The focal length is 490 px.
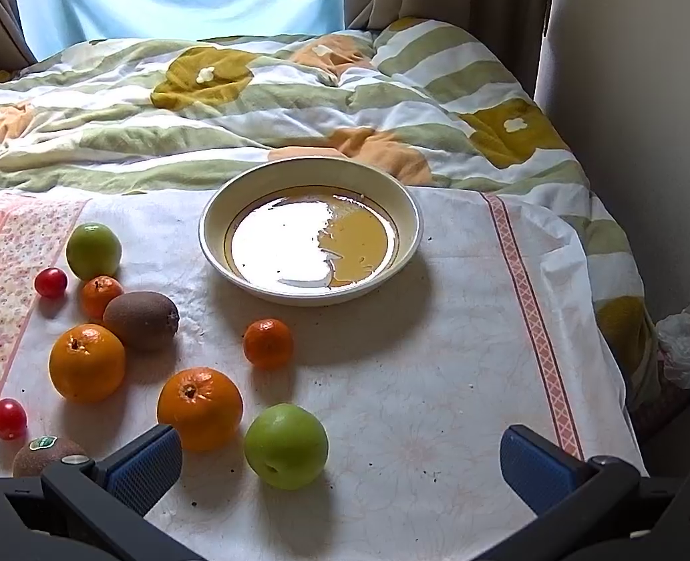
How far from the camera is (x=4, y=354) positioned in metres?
0.369

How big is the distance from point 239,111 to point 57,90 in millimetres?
594

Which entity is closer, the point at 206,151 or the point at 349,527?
the point at 349,527

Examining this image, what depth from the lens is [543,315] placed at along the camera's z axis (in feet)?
1.348

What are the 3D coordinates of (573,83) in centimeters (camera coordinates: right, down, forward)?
(62.9, -55.0, 119.9)

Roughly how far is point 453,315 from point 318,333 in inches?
4.50

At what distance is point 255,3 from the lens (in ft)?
4.741

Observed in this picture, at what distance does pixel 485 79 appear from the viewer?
1.066m

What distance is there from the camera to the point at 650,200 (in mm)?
915

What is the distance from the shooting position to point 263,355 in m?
0.356

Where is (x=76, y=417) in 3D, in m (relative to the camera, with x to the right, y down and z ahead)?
(-0.206, 0.102, 0.332)

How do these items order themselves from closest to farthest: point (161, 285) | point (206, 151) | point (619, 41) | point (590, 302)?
point (590, 302) < point (161, 285) < point (206, 151) < point (619, 41)

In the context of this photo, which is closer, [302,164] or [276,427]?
[276,427]

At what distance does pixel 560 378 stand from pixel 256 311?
0.254 metres

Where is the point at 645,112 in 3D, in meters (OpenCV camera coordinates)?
(0.648, -0.372, 0.894)

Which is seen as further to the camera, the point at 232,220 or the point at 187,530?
the point at 232,220

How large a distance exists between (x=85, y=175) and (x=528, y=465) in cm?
98.5

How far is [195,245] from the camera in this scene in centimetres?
46.6

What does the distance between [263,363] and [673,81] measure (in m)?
0.952

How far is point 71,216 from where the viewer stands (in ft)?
1.640

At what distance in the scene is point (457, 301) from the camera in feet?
1.381

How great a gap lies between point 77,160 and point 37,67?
29.70 inches

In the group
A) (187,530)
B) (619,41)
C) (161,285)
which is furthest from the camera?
(619,41)
